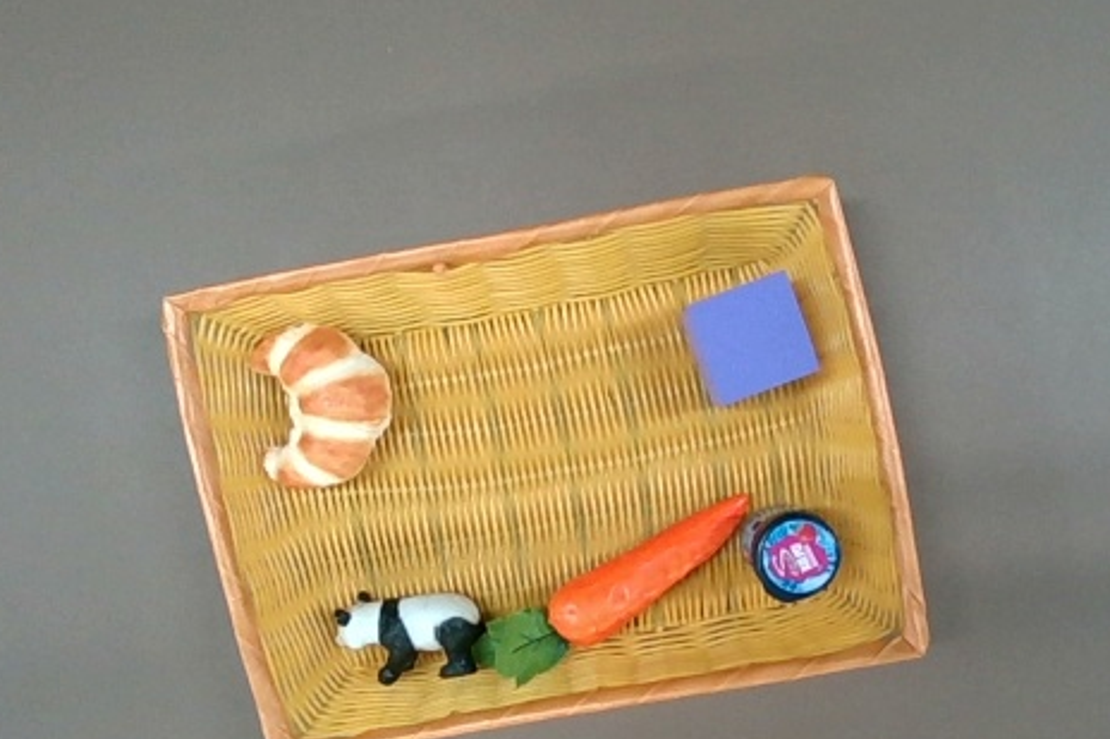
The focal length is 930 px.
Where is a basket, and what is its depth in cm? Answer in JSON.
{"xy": [556, 431], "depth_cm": 58.9}
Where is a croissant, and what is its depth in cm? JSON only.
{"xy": [338, 383], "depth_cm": 54.2}
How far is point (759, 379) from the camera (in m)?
0.525
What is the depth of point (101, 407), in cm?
59.2
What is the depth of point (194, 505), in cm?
59.5
